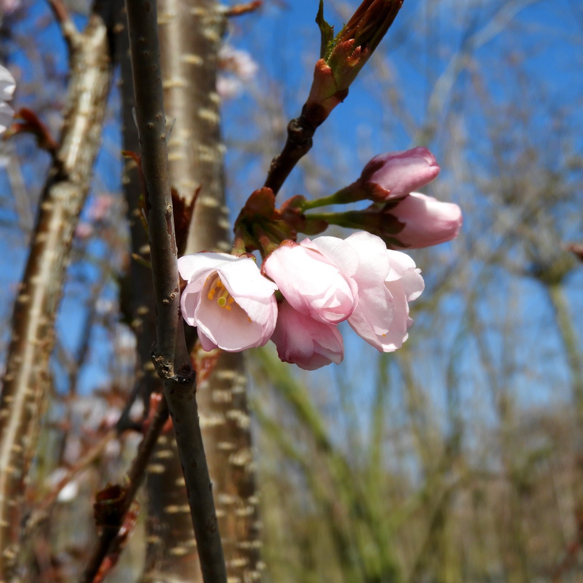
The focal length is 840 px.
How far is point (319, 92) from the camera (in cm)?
16.9
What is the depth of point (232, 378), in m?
0.266
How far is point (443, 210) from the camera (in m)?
0.198
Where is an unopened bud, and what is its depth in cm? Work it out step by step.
Pixel: (406, 221)
Edge pixels: (326, 219), (462, 221)
Size in pixels = sqrt((462 - 326)**2 + (221 - 219)**2) = 136 px
Real size ~ 3.2 cm
Depth = focal length * real size / size in pixels = 840 * 3.2 / 136 = 19.8 cm
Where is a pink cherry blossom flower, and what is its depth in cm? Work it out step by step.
Pixel: (383, 292)
Edge pixels: (378, 237), (388, 351)
Size in pixels = sqrt((388 - 378)**2 + (351 - 237)**2) = 114 px
Real size ~ 2.4 cm
Depth = focal length * real size / size in pixels = 840 * 2.4 / 114 = 17.7 cm
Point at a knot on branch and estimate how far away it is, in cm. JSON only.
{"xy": [170, 372], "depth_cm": 15.5}
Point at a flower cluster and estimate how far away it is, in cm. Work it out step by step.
Pixel: (320, 266)
Edge pixels: (192, 325), (451, 203)
Size in pixels = sqrt((451 - 192)**2 + (325 - 203)**2) = 286 px
Real size ~ 5.8 cm
Depth = focal length * real size / size in pixels = 840 * 5.8 / 286 = 17.0 cm
